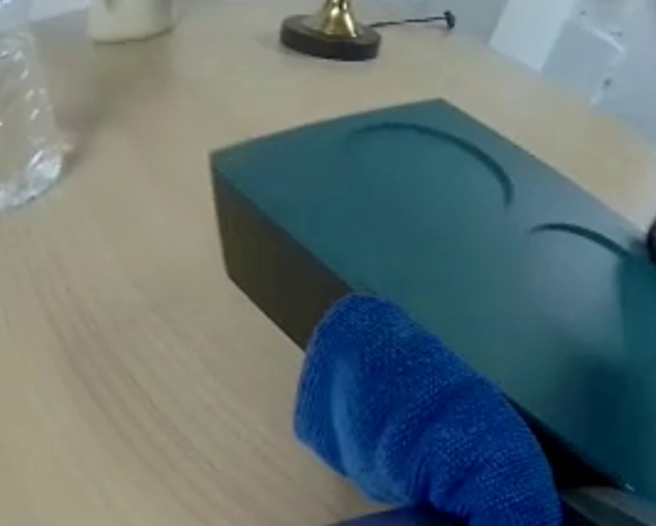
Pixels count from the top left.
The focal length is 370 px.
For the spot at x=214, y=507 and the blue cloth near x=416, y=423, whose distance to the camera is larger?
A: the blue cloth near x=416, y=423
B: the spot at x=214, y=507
B: the spot at x=214, y=507
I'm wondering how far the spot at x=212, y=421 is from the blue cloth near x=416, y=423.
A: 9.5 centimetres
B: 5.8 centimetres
A: 9.5 centimetres
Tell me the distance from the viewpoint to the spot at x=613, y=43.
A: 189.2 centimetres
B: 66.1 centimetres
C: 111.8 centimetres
C: 111.8 centimetres
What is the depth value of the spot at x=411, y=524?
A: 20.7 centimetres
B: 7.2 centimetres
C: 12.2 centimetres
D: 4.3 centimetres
B: 7.2 centimetres
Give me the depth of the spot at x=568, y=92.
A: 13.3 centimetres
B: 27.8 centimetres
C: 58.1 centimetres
C: 58.1 centimetres
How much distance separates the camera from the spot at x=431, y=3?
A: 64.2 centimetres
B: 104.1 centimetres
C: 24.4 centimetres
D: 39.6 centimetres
B: 104.1 centimetres
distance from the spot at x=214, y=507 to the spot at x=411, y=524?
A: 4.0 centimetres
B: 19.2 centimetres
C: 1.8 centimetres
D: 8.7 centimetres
D: 8.7 centimetres
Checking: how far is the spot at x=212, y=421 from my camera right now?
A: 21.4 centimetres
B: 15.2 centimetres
B: 15.2 centimetres
